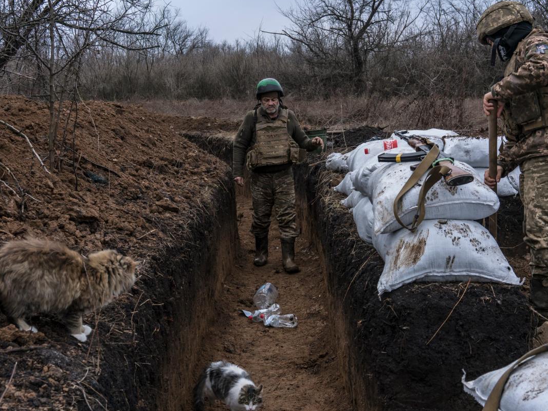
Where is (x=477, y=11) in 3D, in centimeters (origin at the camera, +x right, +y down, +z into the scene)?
(676, -645, 1781)

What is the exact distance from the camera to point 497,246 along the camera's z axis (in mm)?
3603

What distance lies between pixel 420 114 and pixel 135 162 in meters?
5.87

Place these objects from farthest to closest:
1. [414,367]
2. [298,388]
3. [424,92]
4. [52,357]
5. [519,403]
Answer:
[424,92], [298,388], [414,367], [52,357], [519,403]

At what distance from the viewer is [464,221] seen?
147 inches

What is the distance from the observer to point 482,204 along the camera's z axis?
12.3 ft

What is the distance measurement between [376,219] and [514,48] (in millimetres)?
1707

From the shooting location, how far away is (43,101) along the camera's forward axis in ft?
24.7

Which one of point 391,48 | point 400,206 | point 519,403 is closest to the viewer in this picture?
point 519,403

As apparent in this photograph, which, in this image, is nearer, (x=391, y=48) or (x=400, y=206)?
(x=400, y=206)

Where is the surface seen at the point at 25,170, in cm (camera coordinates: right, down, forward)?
(-217, -30, 478)

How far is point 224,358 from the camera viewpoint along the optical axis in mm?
5349

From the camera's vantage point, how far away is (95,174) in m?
5.58

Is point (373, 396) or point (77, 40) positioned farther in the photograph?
point (77, 40)

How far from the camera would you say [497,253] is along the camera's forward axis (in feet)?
11.8

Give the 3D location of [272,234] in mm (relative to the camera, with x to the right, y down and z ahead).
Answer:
(-32, 536, 9962)

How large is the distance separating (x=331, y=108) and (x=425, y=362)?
1242 centimetres

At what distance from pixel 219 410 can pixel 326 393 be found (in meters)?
0.93

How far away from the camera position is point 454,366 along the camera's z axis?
3220 millimetres

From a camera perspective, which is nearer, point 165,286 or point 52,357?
point 52,357

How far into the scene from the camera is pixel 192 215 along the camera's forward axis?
5849 mm

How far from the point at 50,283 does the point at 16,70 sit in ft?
12.0

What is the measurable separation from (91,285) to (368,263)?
7.45 ft
